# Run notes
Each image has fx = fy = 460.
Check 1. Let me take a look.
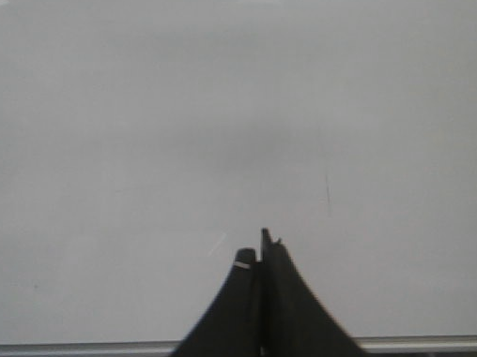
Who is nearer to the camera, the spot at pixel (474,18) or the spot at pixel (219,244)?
It's the spot at pixel (474,18).
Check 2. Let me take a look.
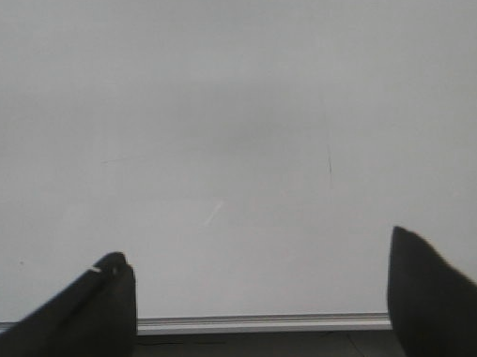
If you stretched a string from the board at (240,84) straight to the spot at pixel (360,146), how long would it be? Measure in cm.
That's roughly 10.5 cm.
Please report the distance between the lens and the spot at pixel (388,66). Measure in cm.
The spot at pixel (388,66) sits about 32.8 cm away.
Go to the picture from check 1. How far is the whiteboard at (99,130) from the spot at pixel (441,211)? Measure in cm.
Approximately 29.2 cm.
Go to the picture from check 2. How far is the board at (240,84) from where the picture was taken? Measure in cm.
33.8 cm.
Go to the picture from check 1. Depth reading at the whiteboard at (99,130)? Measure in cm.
The depth is 37.9 cm.
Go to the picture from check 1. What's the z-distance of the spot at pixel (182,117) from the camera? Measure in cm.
Roughly 37.2 cm from the viewpoint.
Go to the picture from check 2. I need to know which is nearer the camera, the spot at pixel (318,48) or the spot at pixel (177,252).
The spot at pixel (318,48) is closer.
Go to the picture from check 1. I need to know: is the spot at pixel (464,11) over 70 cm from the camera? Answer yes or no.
no
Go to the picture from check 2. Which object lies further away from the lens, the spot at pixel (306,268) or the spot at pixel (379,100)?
Looks like the spot at pixel (306,268).
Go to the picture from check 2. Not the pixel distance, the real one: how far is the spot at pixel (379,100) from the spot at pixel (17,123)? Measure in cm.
Somewhere around 27.3 cm.
